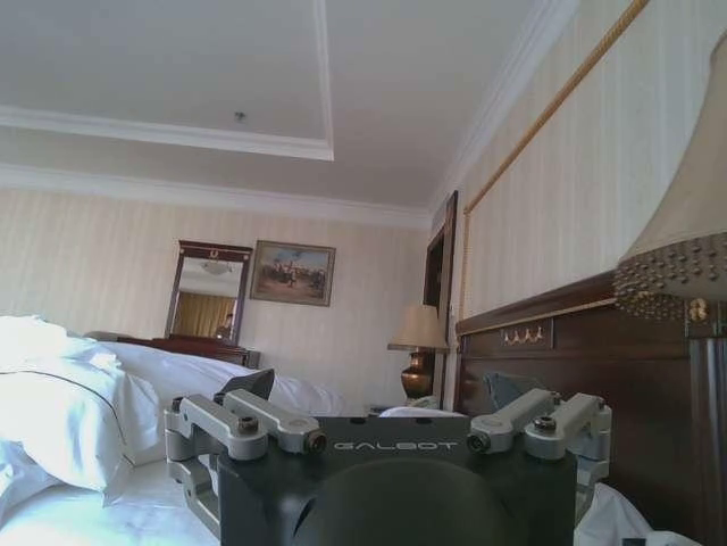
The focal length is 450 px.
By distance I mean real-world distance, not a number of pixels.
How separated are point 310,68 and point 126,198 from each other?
279.4 cm

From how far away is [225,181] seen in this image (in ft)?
14.135

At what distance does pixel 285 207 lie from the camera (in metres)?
4.537

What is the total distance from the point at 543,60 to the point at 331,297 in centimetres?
292.5

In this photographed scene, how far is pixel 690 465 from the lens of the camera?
830 mm

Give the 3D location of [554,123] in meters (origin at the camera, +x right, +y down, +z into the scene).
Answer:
(0.758, -0.590, 1.708)

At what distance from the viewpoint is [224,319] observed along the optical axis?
4.285m

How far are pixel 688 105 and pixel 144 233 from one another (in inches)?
177.12

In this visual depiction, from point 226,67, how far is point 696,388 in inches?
111.68

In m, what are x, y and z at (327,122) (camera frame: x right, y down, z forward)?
(-0.227, -1.139, 3.292)

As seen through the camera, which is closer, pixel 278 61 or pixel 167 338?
pixel 278 61

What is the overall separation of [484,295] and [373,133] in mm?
1457

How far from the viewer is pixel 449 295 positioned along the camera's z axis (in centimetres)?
323.8

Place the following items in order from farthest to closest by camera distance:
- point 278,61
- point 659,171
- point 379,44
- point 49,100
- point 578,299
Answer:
1. point 49,100
2. point 278,61
3. point 379,44
4. point 578,299
5. point 659,171

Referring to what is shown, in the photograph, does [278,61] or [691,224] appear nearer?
[691,224]

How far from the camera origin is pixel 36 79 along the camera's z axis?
10.066 ft

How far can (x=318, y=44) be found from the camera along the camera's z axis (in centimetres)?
245.1

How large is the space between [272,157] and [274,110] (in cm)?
53.9

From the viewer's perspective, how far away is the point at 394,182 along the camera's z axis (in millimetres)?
3952

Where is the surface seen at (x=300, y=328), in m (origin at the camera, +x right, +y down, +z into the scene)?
(-0.562, 0.503, 4.325)

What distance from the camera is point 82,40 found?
2.611m

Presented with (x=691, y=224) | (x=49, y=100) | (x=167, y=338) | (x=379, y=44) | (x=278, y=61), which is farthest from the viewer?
(x=167, y=338)
